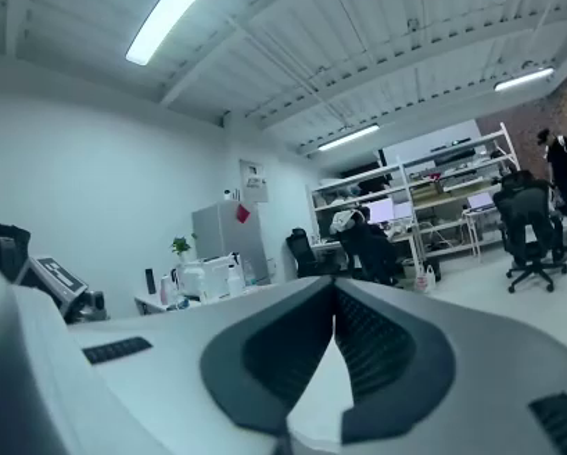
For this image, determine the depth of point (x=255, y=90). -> About 2.31 m
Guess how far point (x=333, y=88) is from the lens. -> About 2.25 m
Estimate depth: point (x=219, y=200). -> About 2.65 m
